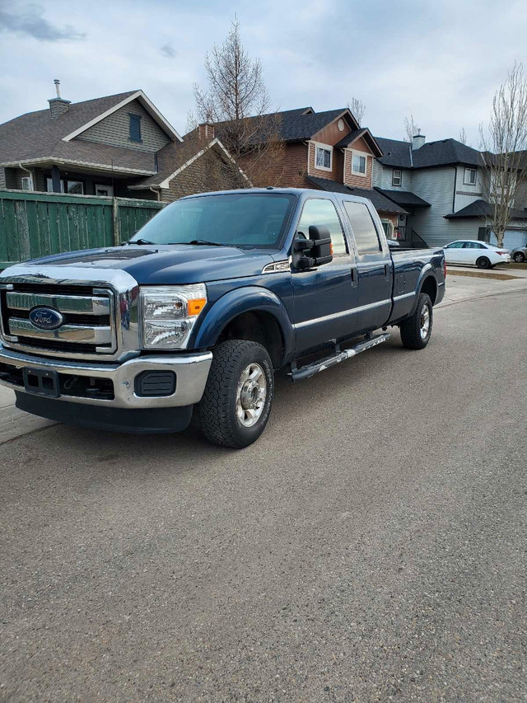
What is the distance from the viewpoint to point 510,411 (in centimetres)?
548

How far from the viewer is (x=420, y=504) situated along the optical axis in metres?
3.61

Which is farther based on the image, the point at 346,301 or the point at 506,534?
the point at 346,301

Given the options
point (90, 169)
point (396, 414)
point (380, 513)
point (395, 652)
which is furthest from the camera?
point (90, 169)

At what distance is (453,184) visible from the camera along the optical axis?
40.6 metres

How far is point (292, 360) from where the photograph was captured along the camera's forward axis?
17.1 ft

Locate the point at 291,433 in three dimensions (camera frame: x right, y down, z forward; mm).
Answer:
(244, 707, 4895)

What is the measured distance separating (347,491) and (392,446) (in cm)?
95

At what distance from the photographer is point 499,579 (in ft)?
9.25

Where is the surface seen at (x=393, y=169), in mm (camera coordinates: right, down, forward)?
(9440, -13246, 41500)

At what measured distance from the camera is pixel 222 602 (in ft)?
8.70

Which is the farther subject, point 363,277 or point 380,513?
point 363,277

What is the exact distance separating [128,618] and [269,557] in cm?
80

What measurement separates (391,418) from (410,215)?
1568 inches

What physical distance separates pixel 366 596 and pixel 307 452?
183cm

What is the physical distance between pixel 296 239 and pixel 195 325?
1.54 meters

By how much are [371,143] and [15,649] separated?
113 ft

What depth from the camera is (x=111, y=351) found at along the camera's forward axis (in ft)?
12.6

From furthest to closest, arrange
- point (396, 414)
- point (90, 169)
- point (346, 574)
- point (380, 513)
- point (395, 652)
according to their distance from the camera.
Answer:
point (90, 169) > point (396, 414) > point (380, 513) > point (346, 574) > point (395, 652)

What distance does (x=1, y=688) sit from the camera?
7.04ft

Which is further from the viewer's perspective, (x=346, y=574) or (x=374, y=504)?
(x=374, y=504)

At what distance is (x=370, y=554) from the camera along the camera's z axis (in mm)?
3043

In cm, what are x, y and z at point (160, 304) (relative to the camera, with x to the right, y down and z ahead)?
(-70, -32, 385)
